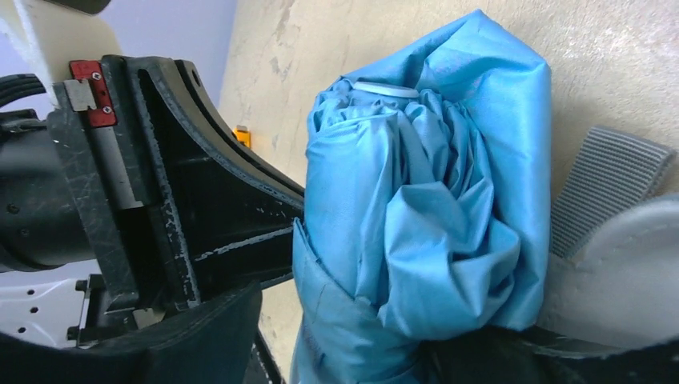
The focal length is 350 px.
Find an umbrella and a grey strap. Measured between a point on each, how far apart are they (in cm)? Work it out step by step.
Umbrella: at (420, 243), depth ~ 8.4 cm
Grey strap: at (623, 163), depth ~ 10.3 cm
Gap in the image plane ~ 6.8 cm
Depth gap = 10.3 - 8.4 = 1.9 cm
Distance = sqrt(gap in the image plane**2 + depth gap**2) = sqrt(6.8**2 + 1.9**2) = 7.1 cm
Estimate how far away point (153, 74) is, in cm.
11.6
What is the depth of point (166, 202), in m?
0.129
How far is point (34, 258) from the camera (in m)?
0.132
